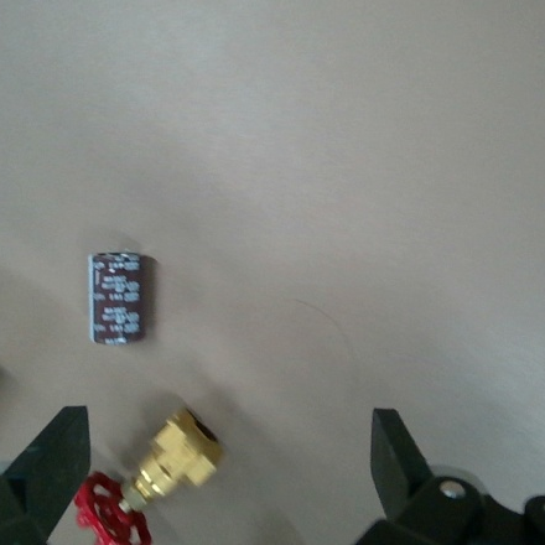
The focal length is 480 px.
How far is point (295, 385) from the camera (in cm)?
26.9
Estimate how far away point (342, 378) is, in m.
0.266
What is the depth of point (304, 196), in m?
0.261
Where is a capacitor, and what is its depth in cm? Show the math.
Pixel: (118, 299)
Opposite edges: (117, 253), (117, 344)
Size in the image = 344 − 253 = 91 px
True size ≈ 4.8 cm
Depth = focal length × true size ÷ size in the image = 480 × 4.8 ÷ 91 = 25.3 cm
